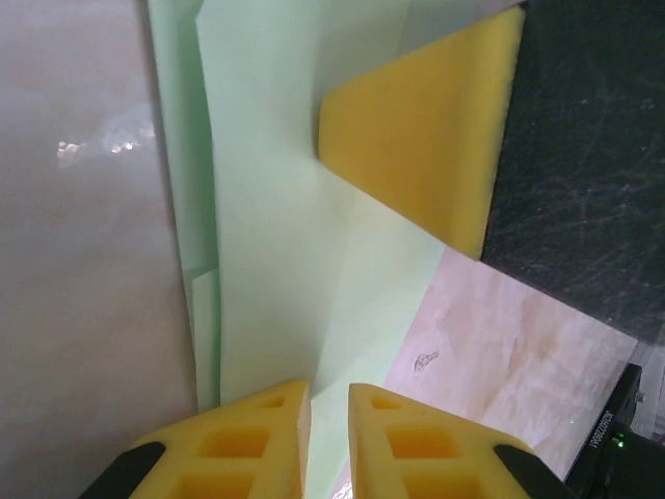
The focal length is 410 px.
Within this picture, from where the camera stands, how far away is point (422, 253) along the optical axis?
0.390 ft

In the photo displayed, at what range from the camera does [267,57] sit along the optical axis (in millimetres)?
74

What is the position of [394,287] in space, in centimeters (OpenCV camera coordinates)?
(1.9, 0.9, 11.3)

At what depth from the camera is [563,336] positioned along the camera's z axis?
0.231 metres

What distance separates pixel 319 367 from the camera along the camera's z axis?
99 mm

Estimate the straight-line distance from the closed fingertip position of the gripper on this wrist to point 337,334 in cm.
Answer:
1.6

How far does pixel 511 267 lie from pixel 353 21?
2.46 inches

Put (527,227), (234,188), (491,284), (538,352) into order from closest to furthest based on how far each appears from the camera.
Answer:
(527,227) → (234,188) → (491,284) → (538,352)

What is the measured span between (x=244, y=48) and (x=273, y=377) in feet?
0.216

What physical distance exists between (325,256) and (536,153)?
0.053 meters

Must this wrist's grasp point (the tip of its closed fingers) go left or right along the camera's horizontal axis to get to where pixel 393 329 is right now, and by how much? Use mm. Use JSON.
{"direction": "right", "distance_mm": 18}

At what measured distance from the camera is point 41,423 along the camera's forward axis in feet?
0.199

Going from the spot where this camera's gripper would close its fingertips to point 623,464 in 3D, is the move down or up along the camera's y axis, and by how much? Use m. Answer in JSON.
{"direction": "down", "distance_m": 0.128}

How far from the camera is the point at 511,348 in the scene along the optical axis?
18.1cm

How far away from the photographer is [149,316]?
0.069 m

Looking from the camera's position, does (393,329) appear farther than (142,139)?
Yes

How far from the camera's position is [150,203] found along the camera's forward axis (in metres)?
0.065

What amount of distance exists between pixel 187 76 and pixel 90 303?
39 millimetres

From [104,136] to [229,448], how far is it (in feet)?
0.182

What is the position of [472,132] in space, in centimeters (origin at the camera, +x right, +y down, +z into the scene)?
(1.8, -1.5, 4.9)

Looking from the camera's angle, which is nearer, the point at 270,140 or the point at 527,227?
the point at 527,227

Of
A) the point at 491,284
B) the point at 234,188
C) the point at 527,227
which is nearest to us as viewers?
the point at 527,227

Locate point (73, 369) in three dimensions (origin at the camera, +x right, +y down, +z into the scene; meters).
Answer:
(-0.039, 0.018, 0.062)

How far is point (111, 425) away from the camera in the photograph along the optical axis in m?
0.068

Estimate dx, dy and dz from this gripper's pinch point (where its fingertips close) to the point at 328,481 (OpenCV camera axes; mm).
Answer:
(0, 28, 17)

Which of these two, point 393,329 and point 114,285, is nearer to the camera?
point 114,285

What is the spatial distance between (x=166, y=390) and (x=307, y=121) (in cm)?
5.8
